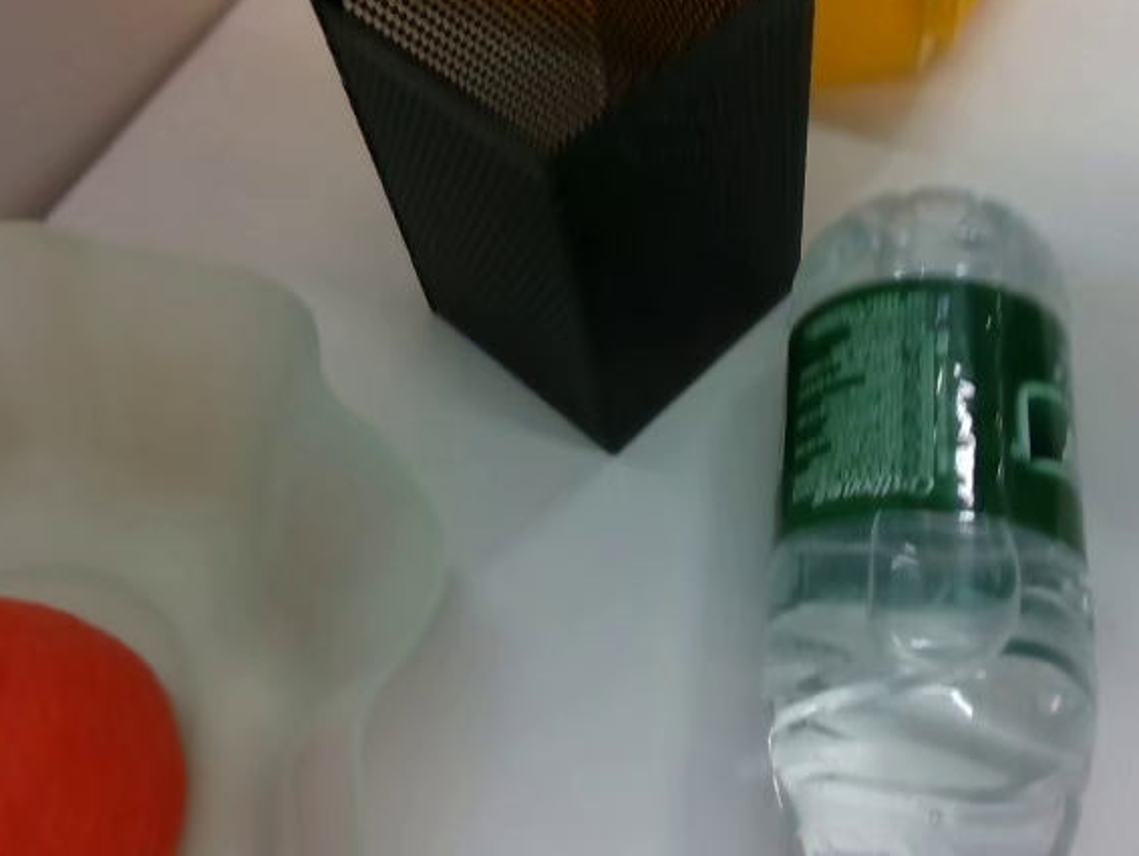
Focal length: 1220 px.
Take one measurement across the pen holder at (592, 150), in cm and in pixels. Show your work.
Physical size ≈ 9.6 cm
Edges: (377, 170), (803, 170)
Size in the image = 803 − 377 = 426 px
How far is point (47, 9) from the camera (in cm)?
34.3
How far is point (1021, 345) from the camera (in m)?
0.237
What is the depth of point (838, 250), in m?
0.260
